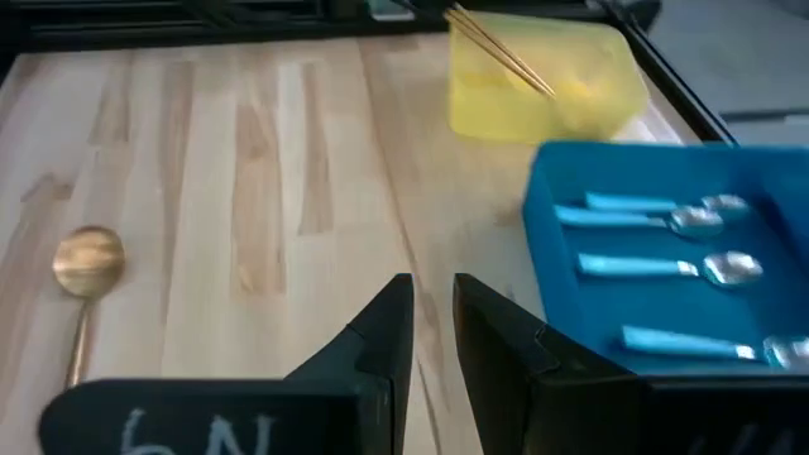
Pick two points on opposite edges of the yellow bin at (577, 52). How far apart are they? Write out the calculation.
Actual size ≈ 18.6 cm
Opposite edges: (451, 72), (646, 91)
Size in pixels = √((646 - 451)² + (91 - 72)²) = 196 px
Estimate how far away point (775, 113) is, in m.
1.82
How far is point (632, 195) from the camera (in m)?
0.38
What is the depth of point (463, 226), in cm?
36.2
